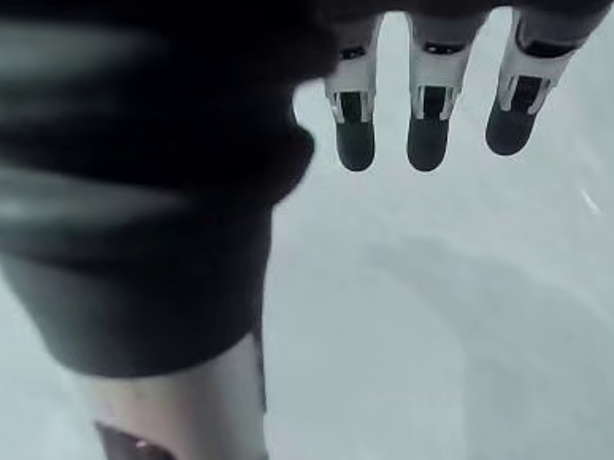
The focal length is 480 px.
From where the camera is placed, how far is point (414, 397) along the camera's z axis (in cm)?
19.9

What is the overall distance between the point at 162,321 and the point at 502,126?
128 mm

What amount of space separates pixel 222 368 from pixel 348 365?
14.5 cm

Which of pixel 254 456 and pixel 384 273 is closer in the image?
pixel 254 456

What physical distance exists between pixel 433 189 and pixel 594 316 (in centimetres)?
11.7

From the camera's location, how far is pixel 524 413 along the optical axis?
212 millimetres

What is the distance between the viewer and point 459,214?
25.3 centimetres

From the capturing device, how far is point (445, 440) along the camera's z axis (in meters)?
0.194

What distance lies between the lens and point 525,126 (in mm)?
146

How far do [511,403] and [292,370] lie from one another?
10.9cm

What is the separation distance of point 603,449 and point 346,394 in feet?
0.462

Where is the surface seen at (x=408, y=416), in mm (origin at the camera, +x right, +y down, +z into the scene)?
(43, 79, 194)

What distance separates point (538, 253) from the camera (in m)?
0.261

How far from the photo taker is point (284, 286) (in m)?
0.203

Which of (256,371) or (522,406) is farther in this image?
(522,406)

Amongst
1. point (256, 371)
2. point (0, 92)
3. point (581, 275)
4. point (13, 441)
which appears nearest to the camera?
point (0, 92)

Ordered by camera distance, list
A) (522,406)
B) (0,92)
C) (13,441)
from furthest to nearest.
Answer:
(522,406) > (13,441) > (0,92)

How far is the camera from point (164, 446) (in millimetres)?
62

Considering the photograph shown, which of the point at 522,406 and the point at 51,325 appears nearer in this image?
the point at 51,325

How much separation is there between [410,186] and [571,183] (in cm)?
12.5

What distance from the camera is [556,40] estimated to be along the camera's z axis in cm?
10.4

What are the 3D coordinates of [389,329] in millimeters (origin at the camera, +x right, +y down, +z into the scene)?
(37, 44, 210)

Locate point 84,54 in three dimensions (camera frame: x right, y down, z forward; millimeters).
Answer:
(-19, -15, 44)
